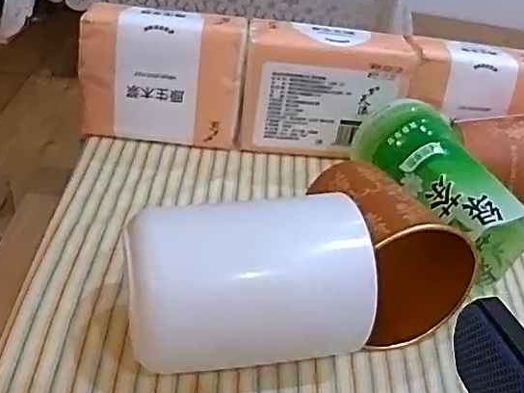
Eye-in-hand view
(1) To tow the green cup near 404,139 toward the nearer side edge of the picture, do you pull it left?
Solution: no
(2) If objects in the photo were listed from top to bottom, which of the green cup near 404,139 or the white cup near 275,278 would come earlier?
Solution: the green cup
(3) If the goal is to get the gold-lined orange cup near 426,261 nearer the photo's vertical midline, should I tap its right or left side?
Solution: right
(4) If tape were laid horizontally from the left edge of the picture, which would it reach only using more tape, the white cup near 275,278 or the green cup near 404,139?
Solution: the green cup
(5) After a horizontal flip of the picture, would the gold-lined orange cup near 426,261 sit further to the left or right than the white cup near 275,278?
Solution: left
